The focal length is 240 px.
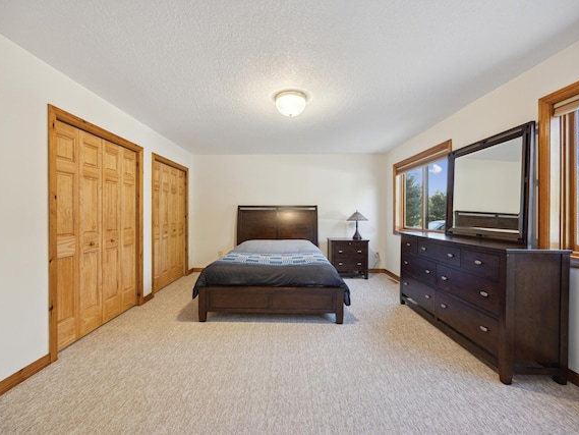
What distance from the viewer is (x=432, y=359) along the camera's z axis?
2.11 meters

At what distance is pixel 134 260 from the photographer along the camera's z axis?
3.15m

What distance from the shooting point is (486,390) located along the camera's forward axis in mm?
1761

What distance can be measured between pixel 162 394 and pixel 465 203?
343 centimetres

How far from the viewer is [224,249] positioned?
16.6 ft

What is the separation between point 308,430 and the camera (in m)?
1.39

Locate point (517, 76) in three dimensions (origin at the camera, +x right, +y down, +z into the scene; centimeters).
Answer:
(203, -126, 225)

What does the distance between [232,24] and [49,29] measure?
1.23m

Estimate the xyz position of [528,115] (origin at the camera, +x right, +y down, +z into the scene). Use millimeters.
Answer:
(2064, -883, 2185)

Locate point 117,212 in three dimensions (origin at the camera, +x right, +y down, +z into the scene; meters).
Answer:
(-2.08, -0.06, 2.84)

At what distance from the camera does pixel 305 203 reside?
5056mm

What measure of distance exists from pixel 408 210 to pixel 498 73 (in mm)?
2630

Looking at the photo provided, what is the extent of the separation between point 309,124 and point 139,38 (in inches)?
84.9

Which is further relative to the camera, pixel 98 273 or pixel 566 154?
pixel 98 273

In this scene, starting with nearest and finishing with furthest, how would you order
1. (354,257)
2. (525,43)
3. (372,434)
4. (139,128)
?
(372,434)
(525,43)
(139,128)
(354,257)

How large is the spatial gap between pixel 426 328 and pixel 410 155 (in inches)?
107

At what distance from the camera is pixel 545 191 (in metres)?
2.02

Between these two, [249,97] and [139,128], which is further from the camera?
[139,128]

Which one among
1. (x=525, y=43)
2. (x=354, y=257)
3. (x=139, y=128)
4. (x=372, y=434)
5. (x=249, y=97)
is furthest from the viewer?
(x=354, y=257)

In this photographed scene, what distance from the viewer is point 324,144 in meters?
4.30

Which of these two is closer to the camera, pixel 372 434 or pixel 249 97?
pixel 372 434

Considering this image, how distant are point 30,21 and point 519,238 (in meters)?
4.00

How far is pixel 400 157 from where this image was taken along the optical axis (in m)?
4.48
